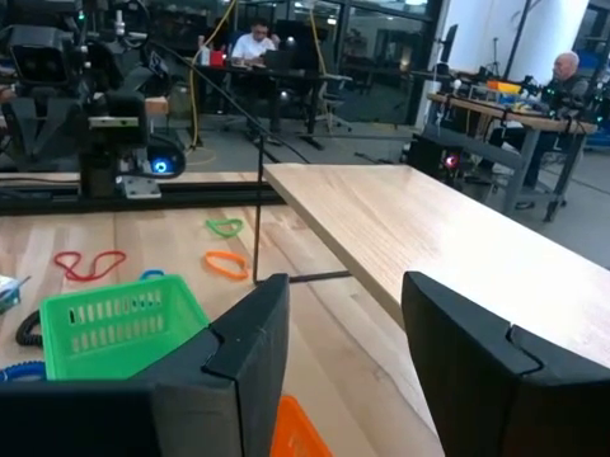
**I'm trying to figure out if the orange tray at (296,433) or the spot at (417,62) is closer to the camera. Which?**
The orange tray at (296,433).

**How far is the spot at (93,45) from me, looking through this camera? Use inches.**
Approximately 19.4 inches.

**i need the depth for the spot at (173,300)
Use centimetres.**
Approximately 38.7 centimetres.

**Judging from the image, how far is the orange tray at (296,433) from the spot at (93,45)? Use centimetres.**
Approximately 48.5 centimetres.

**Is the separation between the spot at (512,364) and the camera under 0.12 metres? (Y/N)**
Y.

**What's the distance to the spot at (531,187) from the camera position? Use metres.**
Approximately 3.231 metres.

